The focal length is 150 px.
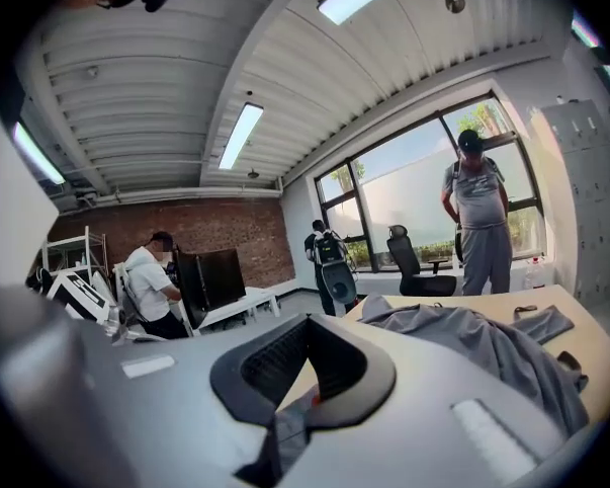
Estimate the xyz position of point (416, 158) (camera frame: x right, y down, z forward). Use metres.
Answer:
(1.613, -1.245, 1.718)

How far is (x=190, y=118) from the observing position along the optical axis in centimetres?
124.0

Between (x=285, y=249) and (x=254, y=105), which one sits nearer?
(x=254, y=105)

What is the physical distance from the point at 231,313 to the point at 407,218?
2503mm

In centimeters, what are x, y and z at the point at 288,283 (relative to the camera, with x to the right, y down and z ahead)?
(-40.1, 98.7, 368.7)

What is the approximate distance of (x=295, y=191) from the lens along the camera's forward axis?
336.8cm

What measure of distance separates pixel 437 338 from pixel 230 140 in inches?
88.84

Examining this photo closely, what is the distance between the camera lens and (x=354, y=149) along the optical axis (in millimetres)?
2258

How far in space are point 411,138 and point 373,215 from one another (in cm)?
136.9

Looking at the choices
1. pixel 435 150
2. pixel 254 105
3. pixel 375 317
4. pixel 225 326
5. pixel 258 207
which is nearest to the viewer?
pixel 375 317

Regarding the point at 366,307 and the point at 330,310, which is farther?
the point at 330,310

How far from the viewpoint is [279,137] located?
2.06 m

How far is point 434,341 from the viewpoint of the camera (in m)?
0.33

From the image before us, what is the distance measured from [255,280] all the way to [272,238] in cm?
106.9

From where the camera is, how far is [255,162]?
2601 millimetres

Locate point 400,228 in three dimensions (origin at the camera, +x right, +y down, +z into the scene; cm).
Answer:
(111.6, -18.1, 159.8)

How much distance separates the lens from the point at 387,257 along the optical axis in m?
2.35

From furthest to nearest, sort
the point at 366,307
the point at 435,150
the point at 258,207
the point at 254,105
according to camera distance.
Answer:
the point at 258,207
the point at 435,150
the point at 254,105
the point at 366,307

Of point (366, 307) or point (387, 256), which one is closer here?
point (366, 307)

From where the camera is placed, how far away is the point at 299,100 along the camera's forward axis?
4.685 feet

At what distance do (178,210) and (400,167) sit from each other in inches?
155.21

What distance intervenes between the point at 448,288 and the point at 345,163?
2.54 metres

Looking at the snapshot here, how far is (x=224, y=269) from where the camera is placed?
1.23 meters
